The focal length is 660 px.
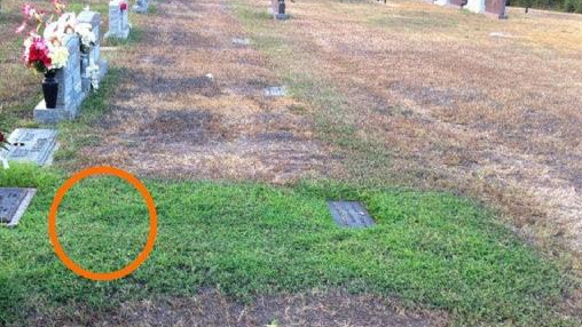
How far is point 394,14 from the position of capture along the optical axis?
92.0 ft

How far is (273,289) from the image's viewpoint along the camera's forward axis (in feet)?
13.9

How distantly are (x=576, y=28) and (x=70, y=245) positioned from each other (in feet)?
86.4

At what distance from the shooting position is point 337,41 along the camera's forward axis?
57.1 ft

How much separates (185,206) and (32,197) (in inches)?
49.0

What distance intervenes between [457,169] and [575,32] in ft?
66.3

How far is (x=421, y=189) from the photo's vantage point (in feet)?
20.5

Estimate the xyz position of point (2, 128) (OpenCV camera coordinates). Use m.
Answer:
(-3.21, -0.39, 7.39)

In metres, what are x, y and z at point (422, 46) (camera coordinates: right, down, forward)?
(3.48, -3.12, 17.51)

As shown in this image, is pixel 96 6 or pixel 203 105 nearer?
pixel 203 105

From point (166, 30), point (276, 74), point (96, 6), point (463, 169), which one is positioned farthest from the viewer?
point (96, 6)

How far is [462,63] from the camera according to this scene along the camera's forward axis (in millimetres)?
14777

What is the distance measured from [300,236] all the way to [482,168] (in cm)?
293

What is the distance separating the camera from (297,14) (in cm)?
2486

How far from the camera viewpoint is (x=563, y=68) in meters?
15.0

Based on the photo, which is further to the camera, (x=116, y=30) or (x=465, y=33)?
(x=465, y=33)

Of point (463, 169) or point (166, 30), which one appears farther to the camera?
point (166, 30)

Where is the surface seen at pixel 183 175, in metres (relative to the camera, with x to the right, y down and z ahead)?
(-1.00, 0.11, 6.18)

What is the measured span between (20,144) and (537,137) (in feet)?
20.3

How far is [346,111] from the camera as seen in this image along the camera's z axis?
9302mm

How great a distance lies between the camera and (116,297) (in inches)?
160

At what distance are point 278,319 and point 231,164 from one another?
9.50ft

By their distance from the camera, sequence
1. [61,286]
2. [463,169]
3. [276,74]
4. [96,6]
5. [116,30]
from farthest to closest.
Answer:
[96,6]
[116,30]
[276,74]
[463,169]
[61,286]
